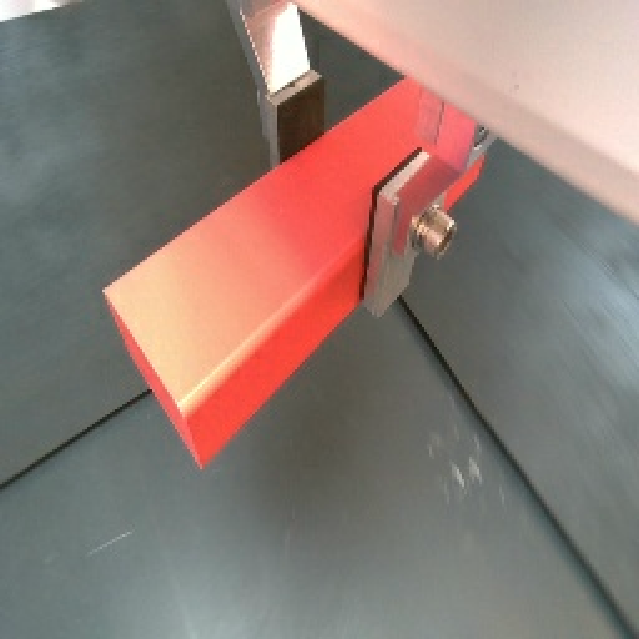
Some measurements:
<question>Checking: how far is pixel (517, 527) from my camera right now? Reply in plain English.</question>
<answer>About 11.6 inches from the camera.</answer>
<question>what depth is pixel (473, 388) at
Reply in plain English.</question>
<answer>Looks like 12.8 inches.</answer>
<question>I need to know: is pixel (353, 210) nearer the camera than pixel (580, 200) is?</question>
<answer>Yes</answer>
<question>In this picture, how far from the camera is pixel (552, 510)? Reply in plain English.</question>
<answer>I'd estimate 11.4 inches.</answer>
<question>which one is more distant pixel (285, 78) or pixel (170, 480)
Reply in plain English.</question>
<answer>Pixel (170, 480), by depth.</answer>
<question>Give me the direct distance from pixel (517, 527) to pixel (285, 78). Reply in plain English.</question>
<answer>Around 11.5 inches, point to point.</answer>
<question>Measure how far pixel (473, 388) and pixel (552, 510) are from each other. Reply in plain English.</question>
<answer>About 3.4 inches apart.</answer>
